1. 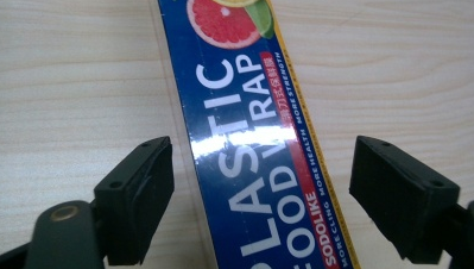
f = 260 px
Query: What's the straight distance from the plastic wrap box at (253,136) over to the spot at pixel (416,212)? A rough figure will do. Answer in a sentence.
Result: The distance is about 5 cm.
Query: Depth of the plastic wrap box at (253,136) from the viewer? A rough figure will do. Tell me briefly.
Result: Depth: 9 cm.
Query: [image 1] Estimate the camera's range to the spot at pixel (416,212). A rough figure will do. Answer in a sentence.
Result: It's about 7 cm away.
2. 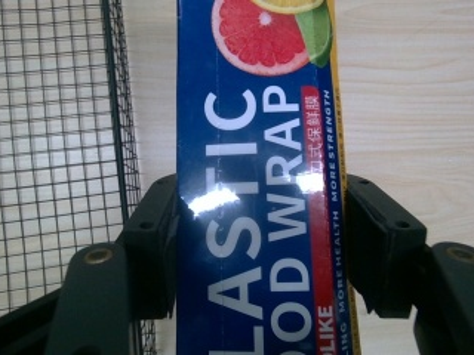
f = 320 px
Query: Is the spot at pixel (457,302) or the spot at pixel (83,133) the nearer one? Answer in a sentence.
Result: The closer one is the spot at pixel (457,302).
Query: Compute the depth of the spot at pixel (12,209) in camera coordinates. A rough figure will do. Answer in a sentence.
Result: I'd say 24 cm.
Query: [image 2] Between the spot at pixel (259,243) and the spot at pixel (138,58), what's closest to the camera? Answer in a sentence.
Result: The spot at pixel (259,243) is closer to the camera.
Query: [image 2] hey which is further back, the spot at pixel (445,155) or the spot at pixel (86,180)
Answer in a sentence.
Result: The spot at pixel (445,155) is further.
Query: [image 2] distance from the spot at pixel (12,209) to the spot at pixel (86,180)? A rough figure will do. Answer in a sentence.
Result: That's roughly 6 cm.
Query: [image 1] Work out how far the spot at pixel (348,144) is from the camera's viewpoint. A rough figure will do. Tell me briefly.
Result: Close to 17 cm.
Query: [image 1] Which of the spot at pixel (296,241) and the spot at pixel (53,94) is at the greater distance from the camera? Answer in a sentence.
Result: That would be the spot at pixel (53,94).
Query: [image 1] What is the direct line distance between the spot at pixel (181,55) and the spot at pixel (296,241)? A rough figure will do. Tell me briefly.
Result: approx 8 cm
